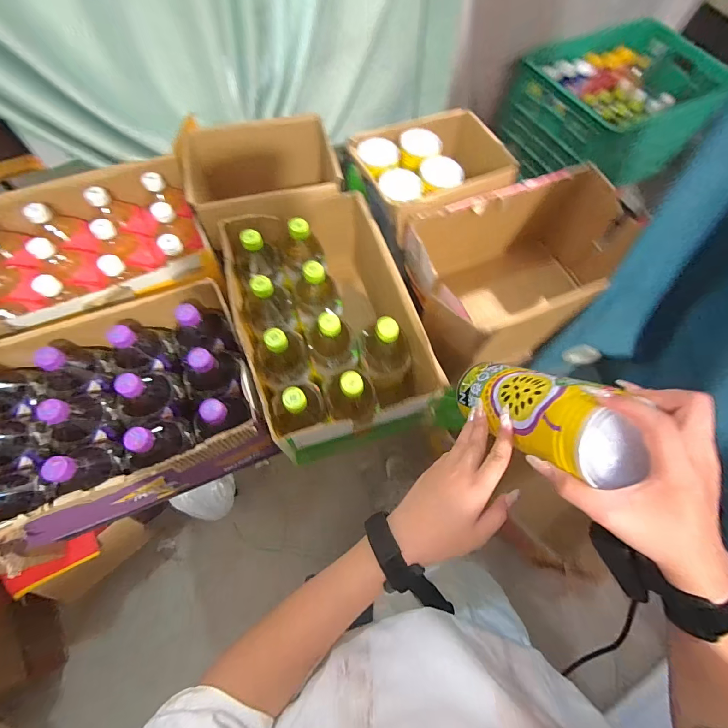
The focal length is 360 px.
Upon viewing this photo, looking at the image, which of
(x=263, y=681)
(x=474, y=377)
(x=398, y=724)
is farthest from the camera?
(x=474, y=377)

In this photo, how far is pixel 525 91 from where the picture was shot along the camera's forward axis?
45.24 inches

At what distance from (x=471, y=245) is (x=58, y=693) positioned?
170.1 cm

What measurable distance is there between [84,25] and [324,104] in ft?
1.685

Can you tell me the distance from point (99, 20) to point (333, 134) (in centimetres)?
54.6

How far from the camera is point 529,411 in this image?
32.4 centimetres

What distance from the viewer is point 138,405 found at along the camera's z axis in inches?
20.56

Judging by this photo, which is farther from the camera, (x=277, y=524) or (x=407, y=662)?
(x=277, y=524)

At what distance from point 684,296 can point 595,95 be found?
1.019 metres

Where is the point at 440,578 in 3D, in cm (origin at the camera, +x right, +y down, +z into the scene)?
(10.4, 29.3, 50.1)

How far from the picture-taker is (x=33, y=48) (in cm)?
60.7

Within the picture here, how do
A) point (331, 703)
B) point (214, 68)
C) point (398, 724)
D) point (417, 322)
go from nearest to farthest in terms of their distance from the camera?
point (398, 724) → point (331, 703) → point (417, 322) → point (214, 68)

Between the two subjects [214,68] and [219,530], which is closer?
[214,68]

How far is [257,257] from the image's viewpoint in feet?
2.074

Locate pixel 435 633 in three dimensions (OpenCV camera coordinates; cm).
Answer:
(6.2, 23.4, 31.8)

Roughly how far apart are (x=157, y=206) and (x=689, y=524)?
771 millimetres

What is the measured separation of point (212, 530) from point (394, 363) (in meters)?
1.049

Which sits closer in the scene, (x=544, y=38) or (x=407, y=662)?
(x=407, y=662)

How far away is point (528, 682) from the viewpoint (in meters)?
0.313

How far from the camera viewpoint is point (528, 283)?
0.830 m

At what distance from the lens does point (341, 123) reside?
1.007 m

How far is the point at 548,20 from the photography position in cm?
111.4

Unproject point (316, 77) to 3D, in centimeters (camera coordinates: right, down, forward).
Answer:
(-11.9, -71.5, 88.0)
